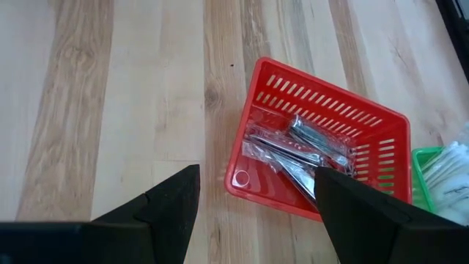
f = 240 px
How big is the sideways gap from the hand to the green basket at (422, 154), and which way (m)? Tell me briefly.
Answer: Best guess: 0.156 m right.
Along the approach direction, how far is the red basket at (289, 92) past the fingertips (m)? Tell me briefly.
Answer: Still 0.119 m.
Which way must you shift to be aligned with the red basket at (289, 92): left or right? Tell me briefly.
Answer: Looks like right.
How far should the fingers shift up or down, in the wrist frame, to be in line with the red basket at (289, 92) (m)? Tell me briefly.
Answer: 0.015 m up in the wrist view.
